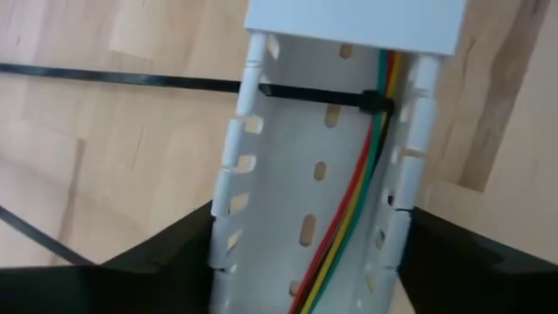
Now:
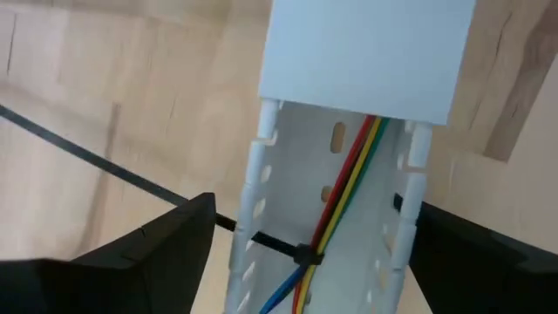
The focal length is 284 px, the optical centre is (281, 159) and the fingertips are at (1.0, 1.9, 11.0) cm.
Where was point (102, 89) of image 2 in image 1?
[67, 122]
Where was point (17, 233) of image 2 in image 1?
out of view
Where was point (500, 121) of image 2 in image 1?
[472, 149]
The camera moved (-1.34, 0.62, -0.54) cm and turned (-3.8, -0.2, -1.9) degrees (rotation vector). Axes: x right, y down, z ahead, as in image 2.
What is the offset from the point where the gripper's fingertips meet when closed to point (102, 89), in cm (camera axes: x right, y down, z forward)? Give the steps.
Same point in image 1: (67, 122)
Lens distortion: small
Corrected for the turn = (67, 122) rotated by (3.8, 0.2, 1.9) degrees = (68, 96)
Disparity in x = 68 − 102 = -34 px
Pixels from centre = 68 − 281 = -213 px
Depth = (focal length × move right − pixels from centre × move ahead) ÷ disparity = (284 × (-1.34) − (-213) × (-0.54)) ÷ (-34) = (-380.56 − 115.02) ÷ (-34) = -495.58 ÷ (-34) = 14.6 cm
Right of the camera = (x − centre x) × depth ÷ focal length = (102 − 281) × 14.6 ÷ 284 = -9.2 cm
Down from the camera = (y − centre y) × depth ÷ focal length = (89 − 159) × 14.6 ÷ 284 = -3.6 cm
From the fingertips = (right, down, depth) − fingertips = (-9.2, -3.6, 14.6) − (1.0, 1.9, 11.0) = (-10.2, -5.5, 3.6) cm
Between the fingers? no
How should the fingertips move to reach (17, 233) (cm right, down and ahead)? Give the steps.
Same point in image 1: out of view, so can't triangulate
Depth by eye ≈ 16.4 cm
Right of the camera ≈ -15.5 cm
Down from the camera ≈ 4.3 cm
From the fingertips = (right, down, depth) − fingertips = (-15.5, 4.3, 16.4) − (1.0, 1.9, 11.0) = (-16.5, 2.4, 5.4) cm
Between the fingers? no
